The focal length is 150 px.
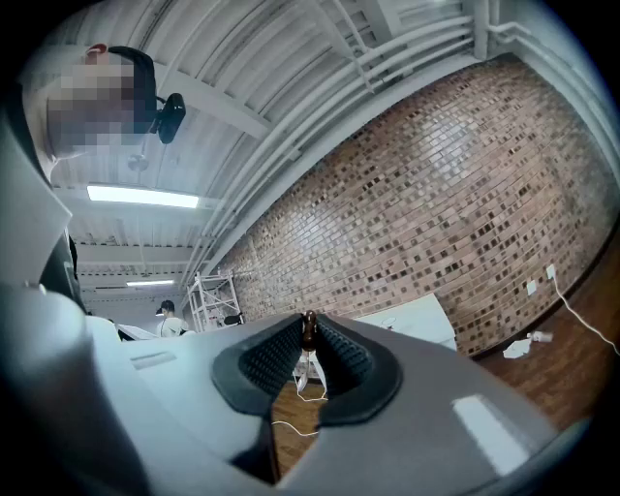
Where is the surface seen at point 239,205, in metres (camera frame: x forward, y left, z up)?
(1.952, 1.023, 0.553)

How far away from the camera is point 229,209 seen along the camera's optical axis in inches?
74.76

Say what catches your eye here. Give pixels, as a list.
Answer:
- spoon (307,330)

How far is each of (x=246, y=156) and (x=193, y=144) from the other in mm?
691

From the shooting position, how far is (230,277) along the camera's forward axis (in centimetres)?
250.6

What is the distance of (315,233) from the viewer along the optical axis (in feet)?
4.943

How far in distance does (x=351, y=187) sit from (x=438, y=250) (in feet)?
2.981

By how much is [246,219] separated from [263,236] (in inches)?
21.82

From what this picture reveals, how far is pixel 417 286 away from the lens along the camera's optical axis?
3.131 feet

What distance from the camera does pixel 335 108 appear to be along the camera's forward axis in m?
1.140

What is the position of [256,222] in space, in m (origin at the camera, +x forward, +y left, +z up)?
(2.119, 0.824, 0.331)

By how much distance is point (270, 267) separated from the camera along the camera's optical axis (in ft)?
6.199

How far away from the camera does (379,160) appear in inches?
44.93

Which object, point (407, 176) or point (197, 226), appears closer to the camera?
point (407, 176)

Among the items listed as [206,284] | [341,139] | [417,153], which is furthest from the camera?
[206,284]

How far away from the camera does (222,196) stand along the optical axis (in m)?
2.125

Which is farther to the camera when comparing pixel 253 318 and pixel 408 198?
pixel 253 318

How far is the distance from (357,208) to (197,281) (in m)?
2.574
